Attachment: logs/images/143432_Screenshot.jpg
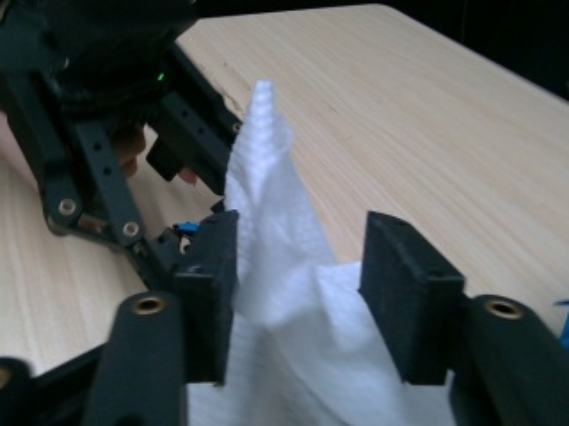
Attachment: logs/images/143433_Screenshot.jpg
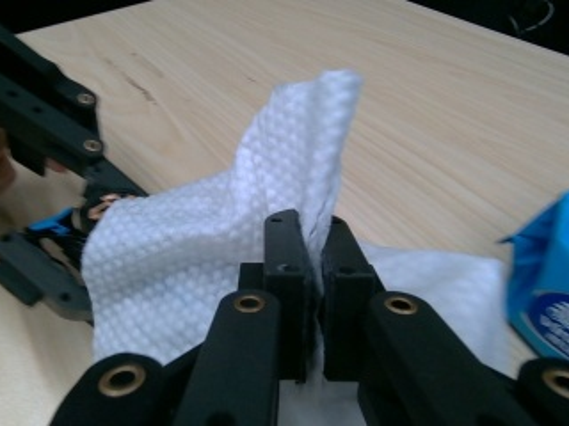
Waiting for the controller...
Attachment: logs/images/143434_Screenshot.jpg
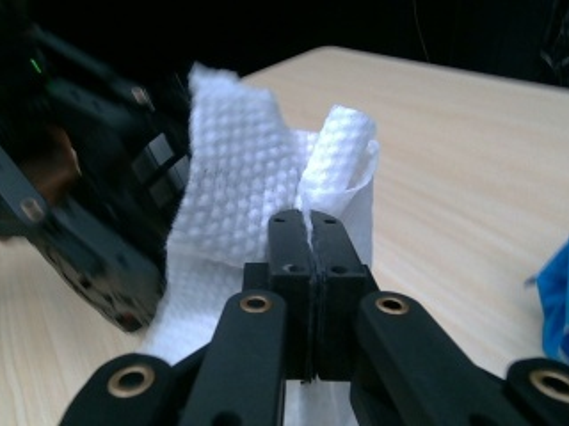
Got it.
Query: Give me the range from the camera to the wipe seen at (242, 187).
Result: ~11.6cm.
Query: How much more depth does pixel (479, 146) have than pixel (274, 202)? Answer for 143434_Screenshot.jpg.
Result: ~22.4cm.
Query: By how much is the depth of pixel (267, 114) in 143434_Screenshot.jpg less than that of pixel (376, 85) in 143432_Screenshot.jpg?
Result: 26.9cm.
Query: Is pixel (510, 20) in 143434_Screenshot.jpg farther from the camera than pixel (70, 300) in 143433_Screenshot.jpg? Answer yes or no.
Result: Yes.
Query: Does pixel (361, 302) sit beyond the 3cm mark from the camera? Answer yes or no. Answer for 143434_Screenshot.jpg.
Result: Yes.
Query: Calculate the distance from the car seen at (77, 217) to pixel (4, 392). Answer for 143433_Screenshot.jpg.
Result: ~7.7cm.
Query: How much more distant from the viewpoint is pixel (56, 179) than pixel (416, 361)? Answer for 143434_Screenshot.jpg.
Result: ~12.5cm.
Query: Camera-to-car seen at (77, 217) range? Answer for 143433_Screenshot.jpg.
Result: ~15.1cm.
